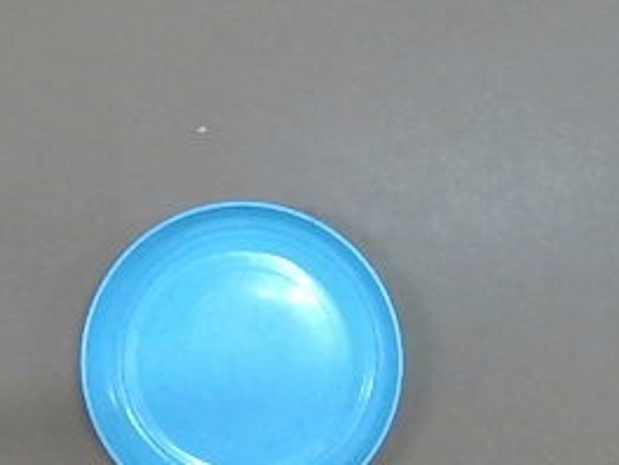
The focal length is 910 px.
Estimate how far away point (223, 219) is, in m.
0.564
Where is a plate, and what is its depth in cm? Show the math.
Position in the image: (242, 332)
Edge pixels: (80, 362), (402, 362)
Size in the image = 402 - 80 = 322 px
Real size ≈ 19.7 cm
Depth = focal length * real size / size in the image = 910 * 19.7 / 322 = 55.7 cm
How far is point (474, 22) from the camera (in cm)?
57.4
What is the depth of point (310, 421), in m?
0.571
